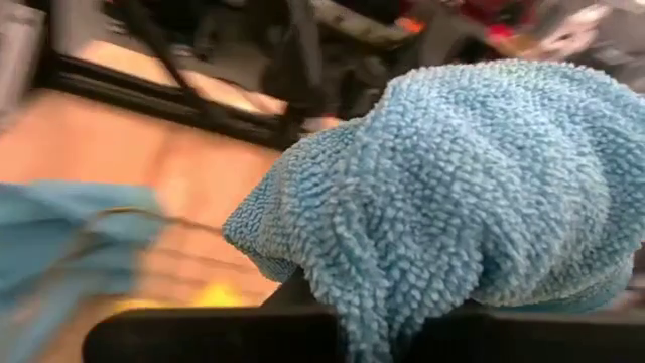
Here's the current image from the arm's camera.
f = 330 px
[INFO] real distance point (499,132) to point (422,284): 37 millimeters
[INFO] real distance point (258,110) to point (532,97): 592 millimeters
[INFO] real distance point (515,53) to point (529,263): 4058 millimeters
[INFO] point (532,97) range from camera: 77 millimeters
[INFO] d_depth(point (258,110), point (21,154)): 264 millimeters
